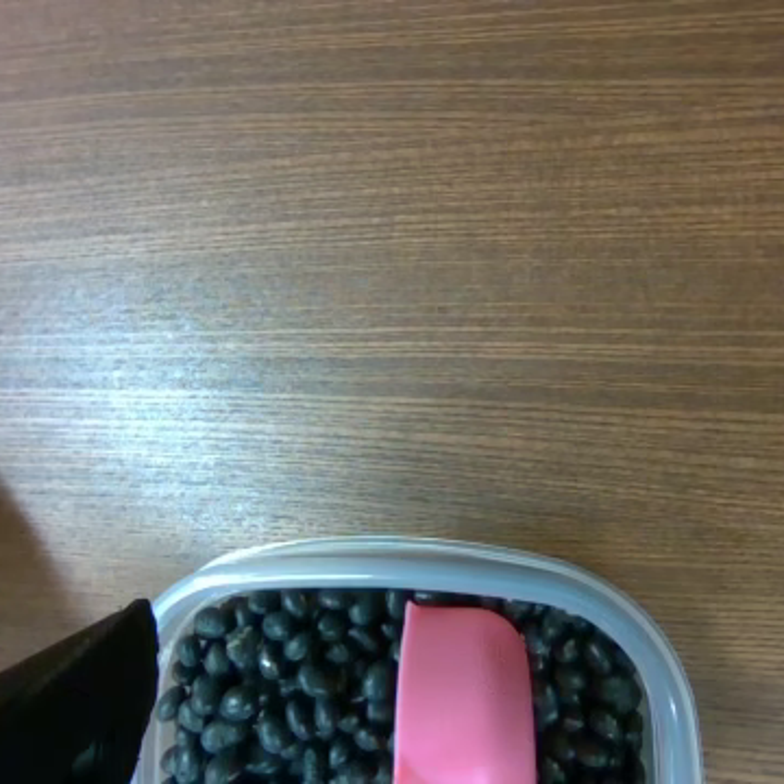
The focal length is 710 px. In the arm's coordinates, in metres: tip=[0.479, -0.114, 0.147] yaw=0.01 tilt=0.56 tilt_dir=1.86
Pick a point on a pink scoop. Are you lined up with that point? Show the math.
Pink scoop: at (467, 737)
Going straight down, the gripper lands at: (560, 563)
Error right in the picture ≈ -0.023 m
Error up in the picture ≈ -0.043 m
Picture right, in the arm's axes = (cos(yaw), sin(yaw)) = (cos(0.01), sin(0.01)) = (1.000, 0.010)
Picture up, in the arm's axes = (-sin(yaw), cos(yaw)) = (-0.010, 1.000)
Move = error right * picture right + error up * picture up = -0.023 * (1.000, 0.010) + (-0.043) * (-0.010, 1.000) = (-0.023, -0.043) m
Goal = tip + move = (0.479, -0.114) + (-0.023, -0.043) = (0.456, -0.157) m
Length of the move = sqrt((-0.023)^2 + (-0.043)^2) = 0.049 m
Lined up (within 0.02 m)? 0.049 >= 0.02, so no
